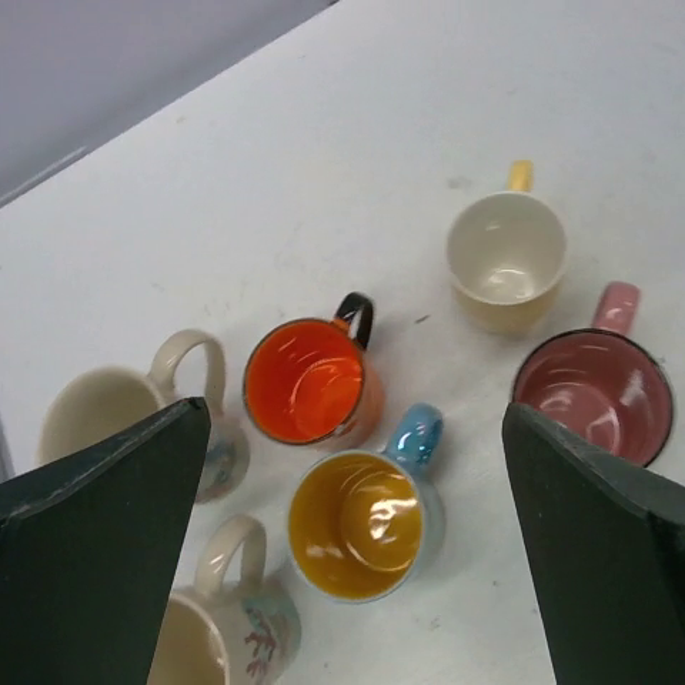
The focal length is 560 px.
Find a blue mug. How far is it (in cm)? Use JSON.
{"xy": [366, 513], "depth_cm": 42.5}
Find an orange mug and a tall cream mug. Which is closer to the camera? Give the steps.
Orange mug: at (311, 386), depth ≈ 46.1 cm
Tall cream mug: at (505, 241), depth ≈ 40.8 cm
Comparison: 40.8 < 46.1
Closer: tall cream mug
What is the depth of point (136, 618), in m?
0.11
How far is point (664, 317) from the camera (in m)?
0.42
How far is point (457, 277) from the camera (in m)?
0.36
